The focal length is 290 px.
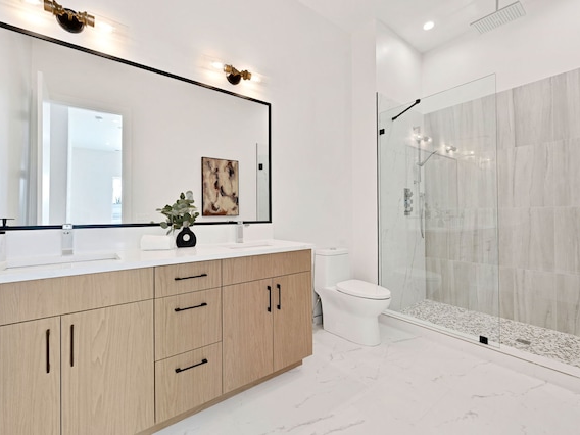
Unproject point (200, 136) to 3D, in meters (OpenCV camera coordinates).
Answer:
(-0.63, -0.57, 2.04)

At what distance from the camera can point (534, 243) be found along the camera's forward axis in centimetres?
277

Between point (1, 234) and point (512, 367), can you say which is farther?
point (512, 367)

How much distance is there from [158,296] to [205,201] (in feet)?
2.78

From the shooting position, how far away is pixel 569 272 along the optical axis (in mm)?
2585

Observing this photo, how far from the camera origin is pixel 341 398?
170 centimetres

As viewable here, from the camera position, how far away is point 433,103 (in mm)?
2932

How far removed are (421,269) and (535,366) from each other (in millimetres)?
1250

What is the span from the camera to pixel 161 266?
4.47 ft

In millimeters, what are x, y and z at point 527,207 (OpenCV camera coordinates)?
(2244, -92, 2809)

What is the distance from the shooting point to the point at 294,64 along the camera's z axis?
2.60m

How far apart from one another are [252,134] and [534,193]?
2654mm

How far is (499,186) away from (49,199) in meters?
3.66

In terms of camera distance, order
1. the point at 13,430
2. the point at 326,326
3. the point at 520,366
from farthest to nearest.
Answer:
1. the point at 326,326
2. the point at 520,366
3. the point at 13,430

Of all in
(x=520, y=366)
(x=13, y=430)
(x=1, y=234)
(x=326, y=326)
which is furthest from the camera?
(x=326, y=326)

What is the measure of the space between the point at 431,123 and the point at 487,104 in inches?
18.5

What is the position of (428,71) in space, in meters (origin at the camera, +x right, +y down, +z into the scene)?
(1.67, -1.76, 3.56)

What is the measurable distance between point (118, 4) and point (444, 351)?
10.7ft

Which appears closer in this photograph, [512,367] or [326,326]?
[512,367]

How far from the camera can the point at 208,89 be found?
2071 mm

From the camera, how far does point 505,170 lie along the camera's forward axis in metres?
2.93

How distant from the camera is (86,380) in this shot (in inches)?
45.6

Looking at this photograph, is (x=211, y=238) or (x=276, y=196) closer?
(x=211, y=238)
